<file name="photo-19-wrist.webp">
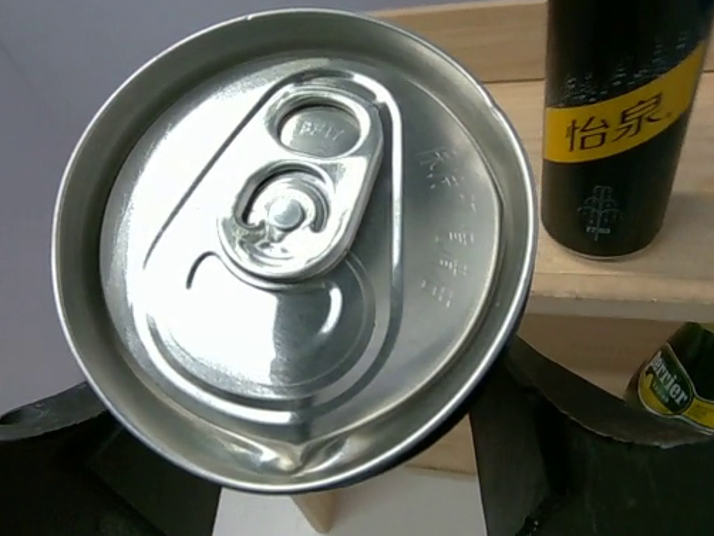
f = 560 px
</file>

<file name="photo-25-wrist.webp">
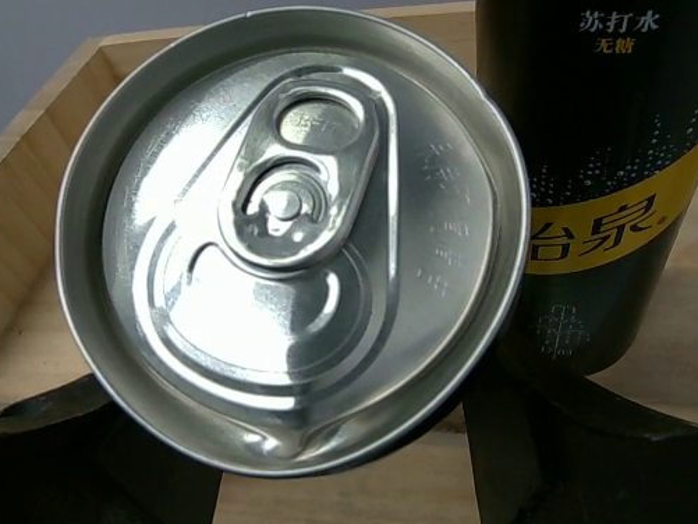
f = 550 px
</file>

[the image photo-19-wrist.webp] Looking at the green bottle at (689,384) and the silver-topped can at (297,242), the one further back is the green bottle.
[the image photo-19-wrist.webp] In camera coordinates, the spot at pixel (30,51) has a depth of 68 centimetres.
